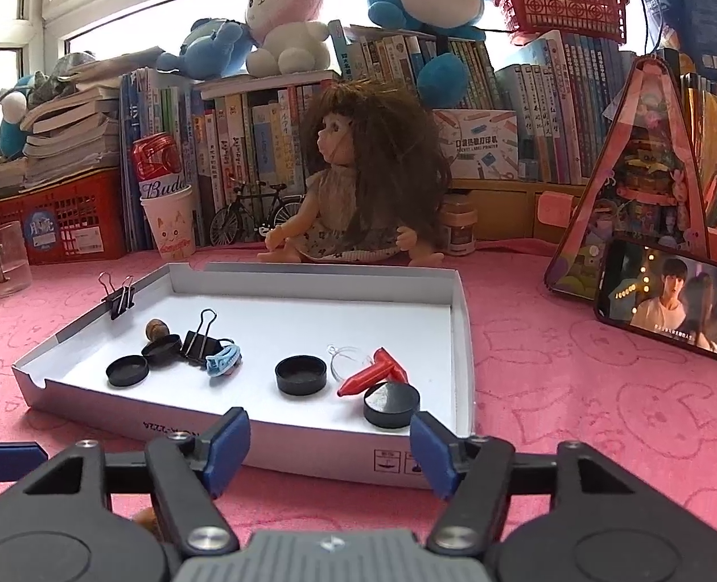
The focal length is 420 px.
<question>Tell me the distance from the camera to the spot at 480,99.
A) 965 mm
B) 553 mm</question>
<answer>B</answer>
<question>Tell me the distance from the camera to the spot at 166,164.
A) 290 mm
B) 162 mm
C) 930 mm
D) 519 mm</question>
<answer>D</answer>
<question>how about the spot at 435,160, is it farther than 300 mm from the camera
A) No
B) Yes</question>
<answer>B</answer>
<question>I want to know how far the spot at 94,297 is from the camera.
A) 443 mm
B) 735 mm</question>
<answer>A</answer>
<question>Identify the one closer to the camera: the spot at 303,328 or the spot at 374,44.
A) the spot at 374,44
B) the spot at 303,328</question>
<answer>B</answer>
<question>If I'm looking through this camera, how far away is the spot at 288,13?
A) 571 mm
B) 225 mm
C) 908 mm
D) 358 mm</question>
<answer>A</answer>
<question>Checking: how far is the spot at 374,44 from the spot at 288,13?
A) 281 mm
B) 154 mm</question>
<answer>B</answer>
